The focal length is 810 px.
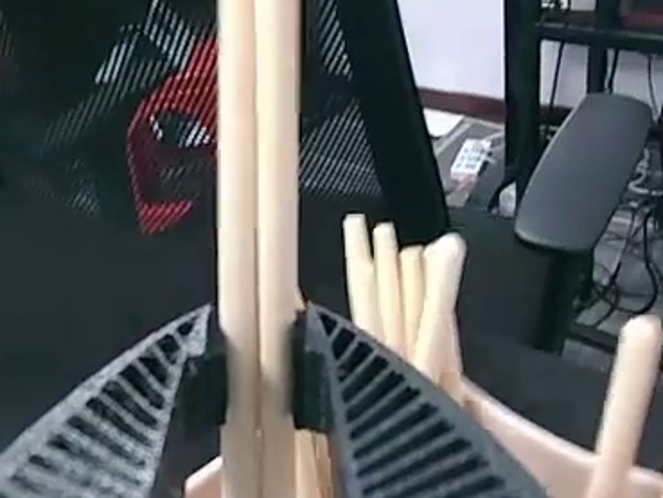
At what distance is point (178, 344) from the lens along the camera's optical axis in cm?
11.7

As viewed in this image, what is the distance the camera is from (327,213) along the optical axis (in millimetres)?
508

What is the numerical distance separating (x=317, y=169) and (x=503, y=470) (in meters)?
0.39

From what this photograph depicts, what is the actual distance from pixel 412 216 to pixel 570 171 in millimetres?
252

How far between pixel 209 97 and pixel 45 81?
0.12m

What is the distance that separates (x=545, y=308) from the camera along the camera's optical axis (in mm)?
694

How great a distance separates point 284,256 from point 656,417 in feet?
0.94

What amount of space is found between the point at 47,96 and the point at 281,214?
1.410 feet

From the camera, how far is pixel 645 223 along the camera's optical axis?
67.33 inches

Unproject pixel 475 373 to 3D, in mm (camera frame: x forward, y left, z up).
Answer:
(397, -69, -59)

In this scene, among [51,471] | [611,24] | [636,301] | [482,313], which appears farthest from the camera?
[636,301]

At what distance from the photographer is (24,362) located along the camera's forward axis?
444mm

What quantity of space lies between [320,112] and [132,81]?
0.12 metres

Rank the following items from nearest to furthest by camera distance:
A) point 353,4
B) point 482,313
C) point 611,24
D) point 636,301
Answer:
point 353,4 < point 482,313 < point 611,24 < point 636,301

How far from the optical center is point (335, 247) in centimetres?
51.7

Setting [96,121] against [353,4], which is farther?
[96,121]

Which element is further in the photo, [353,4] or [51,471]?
[353,4]

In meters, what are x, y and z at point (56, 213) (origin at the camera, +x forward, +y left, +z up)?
(0.572, 0.195, 0.025)

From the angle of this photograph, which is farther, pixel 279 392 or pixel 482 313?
pixel 482 313

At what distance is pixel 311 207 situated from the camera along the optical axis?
51.0 cm

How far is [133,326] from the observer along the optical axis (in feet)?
1.50

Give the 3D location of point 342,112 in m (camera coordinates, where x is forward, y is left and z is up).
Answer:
(0.433, -0.006, 0.073)

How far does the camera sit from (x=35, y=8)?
0.43m
